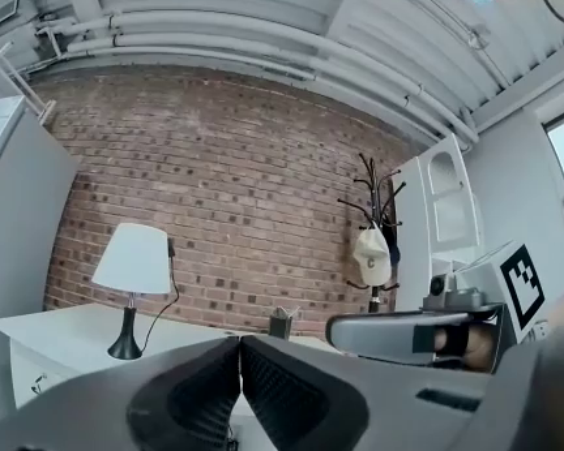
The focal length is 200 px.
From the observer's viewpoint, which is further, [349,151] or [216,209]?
[349,151]

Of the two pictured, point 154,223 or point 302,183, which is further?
point 302,183

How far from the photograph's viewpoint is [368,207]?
1.380m

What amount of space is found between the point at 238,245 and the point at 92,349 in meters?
0.791

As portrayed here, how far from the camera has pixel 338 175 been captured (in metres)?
1.360

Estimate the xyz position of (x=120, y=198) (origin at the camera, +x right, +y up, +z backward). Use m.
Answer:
(-0.878, 0.167, -0.860)

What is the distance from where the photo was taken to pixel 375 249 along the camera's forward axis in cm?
90.2

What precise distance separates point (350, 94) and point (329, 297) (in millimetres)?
1551

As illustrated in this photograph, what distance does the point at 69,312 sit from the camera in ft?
1.497

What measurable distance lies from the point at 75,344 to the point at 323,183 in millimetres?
1426

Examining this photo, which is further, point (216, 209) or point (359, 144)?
point (359, 144)

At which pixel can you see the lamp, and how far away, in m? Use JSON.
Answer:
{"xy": [136, 279], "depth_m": 0.361}

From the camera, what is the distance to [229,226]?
1029 mm

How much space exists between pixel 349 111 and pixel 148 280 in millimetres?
1882

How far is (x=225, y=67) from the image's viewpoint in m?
1.330

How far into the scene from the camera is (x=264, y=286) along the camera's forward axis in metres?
1.014

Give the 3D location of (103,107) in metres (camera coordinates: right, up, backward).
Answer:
(-1.201, 0.892, -0.934)

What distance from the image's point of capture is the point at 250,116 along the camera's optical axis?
1.259 meters
